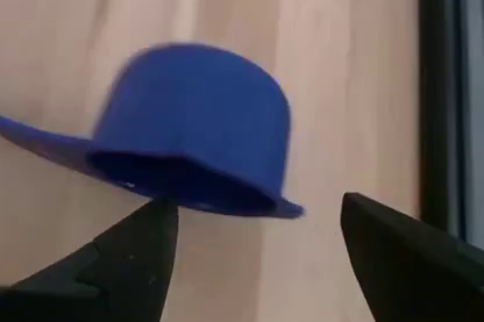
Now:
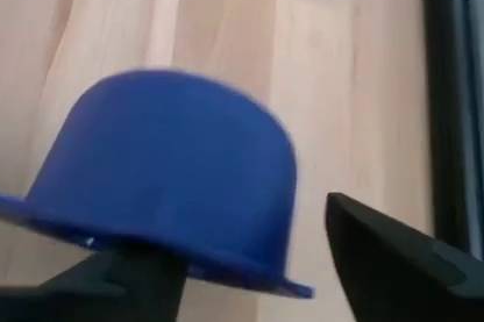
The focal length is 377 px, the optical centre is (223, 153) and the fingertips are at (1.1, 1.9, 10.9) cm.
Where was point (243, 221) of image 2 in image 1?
[249, 152]
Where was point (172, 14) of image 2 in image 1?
[193, 3]
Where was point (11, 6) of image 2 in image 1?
out of view
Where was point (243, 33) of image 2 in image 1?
[253, 19]
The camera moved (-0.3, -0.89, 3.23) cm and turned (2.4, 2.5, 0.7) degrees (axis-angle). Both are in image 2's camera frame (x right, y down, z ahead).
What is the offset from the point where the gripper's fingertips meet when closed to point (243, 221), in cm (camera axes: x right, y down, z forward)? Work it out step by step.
In image 1: (249, 152)
Lens distortion: small
With the camera's turn undone = (249, 152) rotated by (-2.4, -2.5, -0.7) degrees = (233, 168)
Parallax in y = 168 - 221 = -53 px
Pixels from centre = 168 - 153 = 15 px
Depth = (focal length × move down - pixels from centre × move ahead) / parallax = (377 × (-0.89) - 15 × 3.23) / (-53) = (-335.53 - 48.45) / (-53) = -383.98 / (-53) = 7.2 cm
Right of the camera = (x - centre x) × depth / focal length = (243 - 223) × 7.2 / 377 = 0.4 cm
Down from the camera = (y - centre y) × depth / focal length = (221 - 153) × 7.2 / 377 = 1.3 cm
Offset = (right, down, depth) - fingertips = (0.4, 1.3, 7.2) - (1.1, 1.9, 10.9) = (-0.7, -0.6, -3.7) cm
Between the fingers? no
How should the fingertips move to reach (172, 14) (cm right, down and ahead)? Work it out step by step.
In image 1: (193, 3)
Lens distortion: small
With the camera's turn undone = (193, 3) rotated by (-2.4, -2.5, -0.7) degrees = (175, 21)
Parallax in y = 21 - 14 = 7 px, too small to triangulate
Estimated depth ≈ 16.4 cm
Right of the camera = (x - centre x) × depth / focal length = (172 - 223) × 16.4 / 377 = -2.2 cm
Down from the camera = (y - centre y) × depth / focal length = (14 - 153) × 16.4 / 377 = -6.0 cm
Offset = (right, down, depth) - fingertips = (-2.2, -6.0, 16.4) - (1.1, 1.9, 10.9) = (-3.3, -7.9, 5.5) cm
Between the fingers? no
